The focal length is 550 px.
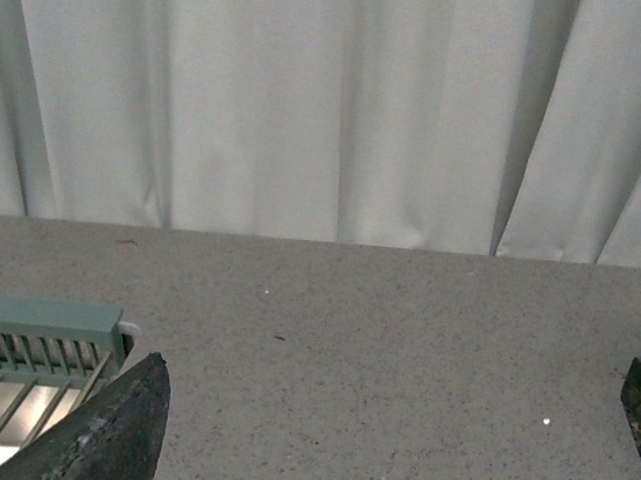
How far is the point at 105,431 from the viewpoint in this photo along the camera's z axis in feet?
0.251

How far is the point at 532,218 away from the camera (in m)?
0.623

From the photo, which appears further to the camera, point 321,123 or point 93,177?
point 93,177

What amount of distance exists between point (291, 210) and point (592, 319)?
0.356m

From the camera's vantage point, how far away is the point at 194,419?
426 mm

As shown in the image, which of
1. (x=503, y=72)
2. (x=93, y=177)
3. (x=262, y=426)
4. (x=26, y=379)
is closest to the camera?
(x=262, y=426)

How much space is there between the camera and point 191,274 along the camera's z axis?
599mm

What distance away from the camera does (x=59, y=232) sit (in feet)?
2.176

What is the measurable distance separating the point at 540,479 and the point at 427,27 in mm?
421

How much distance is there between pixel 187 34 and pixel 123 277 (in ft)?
0.857

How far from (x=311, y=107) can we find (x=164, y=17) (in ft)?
0.570

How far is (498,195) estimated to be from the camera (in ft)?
2.034

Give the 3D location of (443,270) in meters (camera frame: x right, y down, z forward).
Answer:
(0.143, 0.036, 0.627)

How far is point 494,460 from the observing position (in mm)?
402

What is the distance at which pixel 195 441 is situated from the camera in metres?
0.408

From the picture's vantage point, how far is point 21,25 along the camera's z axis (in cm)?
59.4

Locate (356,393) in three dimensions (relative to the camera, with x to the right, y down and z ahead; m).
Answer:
(0.031, 0.131, 0.457)

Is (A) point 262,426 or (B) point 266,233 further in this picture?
(B) point 266,233

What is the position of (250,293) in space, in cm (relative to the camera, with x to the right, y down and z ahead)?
(-7.4, 5.7, 57.4)

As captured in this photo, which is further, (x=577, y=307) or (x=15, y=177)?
(x=15, y=177)

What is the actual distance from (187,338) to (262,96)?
0.870 ft

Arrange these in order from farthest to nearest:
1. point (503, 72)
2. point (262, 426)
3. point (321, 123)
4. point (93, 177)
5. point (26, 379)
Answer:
1. point (93, 177)
2. point (321, 123)
3. point (503, 72)
4. point (26, 379)
5. point (262, 426)

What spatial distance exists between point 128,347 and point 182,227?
0.673ft
